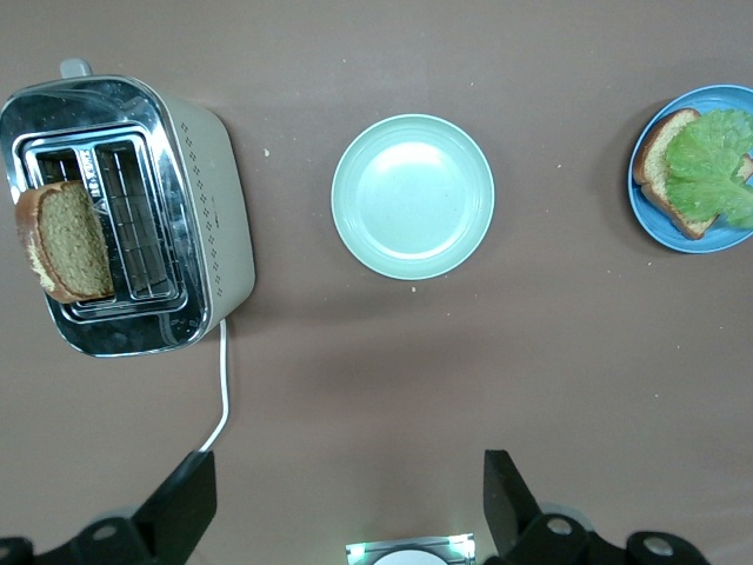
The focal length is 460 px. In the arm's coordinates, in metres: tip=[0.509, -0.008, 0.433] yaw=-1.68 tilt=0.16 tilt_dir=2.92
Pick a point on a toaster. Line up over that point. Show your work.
Toaster: at (150, 153)
Spot straight below the gripper: (377, 252)
Gap right in the image ≈ -0.190 m
Gap up in the image ≈ 0.120 m
Image right, in the arm's axes = (cos(yaw), sin(yaw)) = (cos(-1.68), sin(-1.68)) = (-0.109, -0.994)
Image up, in the arm's axes = (-sin(yaw), cos(yaw)) = (0.994, -0.109)
Move = gap right · image right + gap up · image up = -0.190 · (-0.109, -0.994) + 0.120 · (0.994, -0.109) = (0.140, 0.176) m
New position = tip + move = (0.509, -0.008) + (0.140, 0.176) = (0.649, 0.168) m
Distance to move = √(0.140² + 0.176²) = 0.225 m
Already lined up (within 0.02 m)? 0.225 ≥ 0.02, so no
